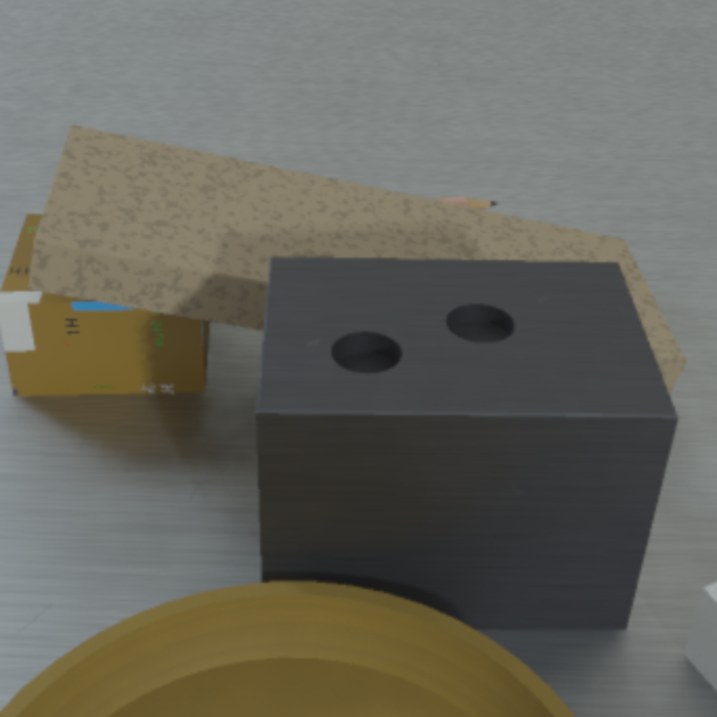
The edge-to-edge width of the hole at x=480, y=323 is 0.6in.
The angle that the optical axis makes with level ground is 36°.
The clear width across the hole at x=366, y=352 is 0.6in.
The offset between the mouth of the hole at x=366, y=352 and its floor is 0.2in.
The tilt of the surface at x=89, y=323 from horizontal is 90°.
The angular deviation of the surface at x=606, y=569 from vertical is 0°.
